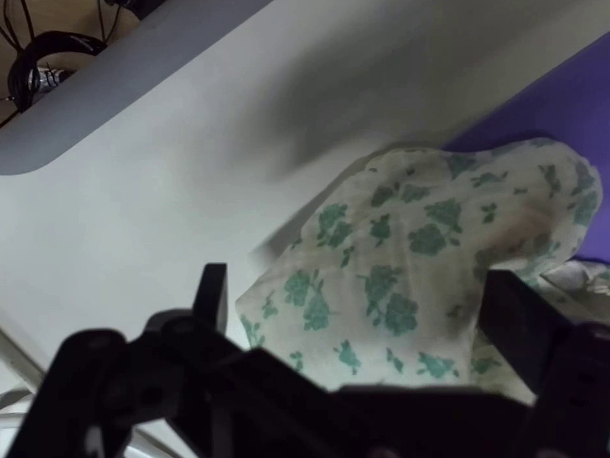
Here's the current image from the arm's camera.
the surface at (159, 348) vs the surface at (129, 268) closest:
surface at (159, 348)
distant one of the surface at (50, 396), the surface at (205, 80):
surface at (205, 80)
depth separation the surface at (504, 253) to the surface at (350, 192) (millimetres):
42
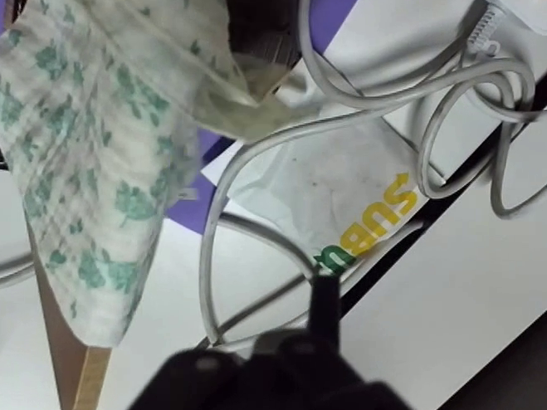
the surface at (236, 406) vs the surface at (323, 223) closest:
surface at (236, 406)
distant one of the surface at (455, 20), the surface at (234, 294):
surface at (234, 294)
